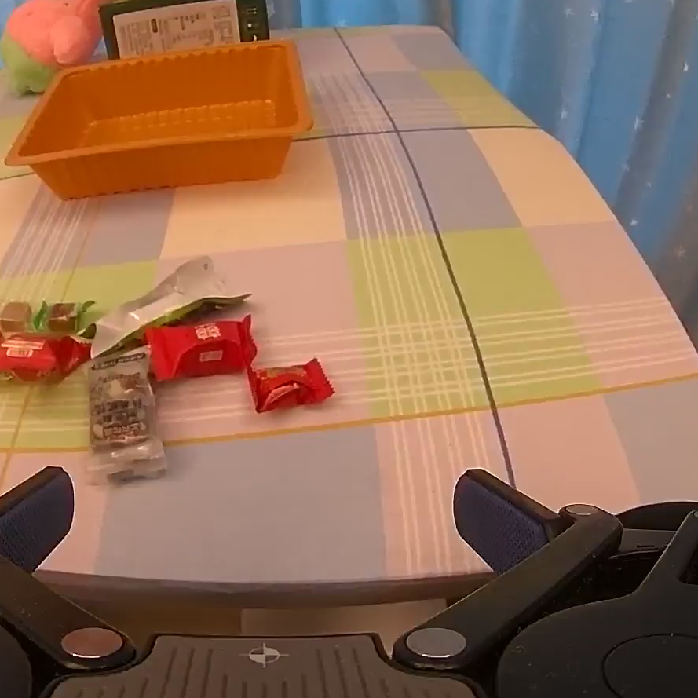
**If this photo were cropped to just its right half, would most of the orange tray at x=218, y=114 survive the crop?**
no

**Suppose two copies of the small red candy at x=214, y=347 slid sideways at the same speed in opposite directions. Which way, left or right, is the one that exits the photo last going?**
right

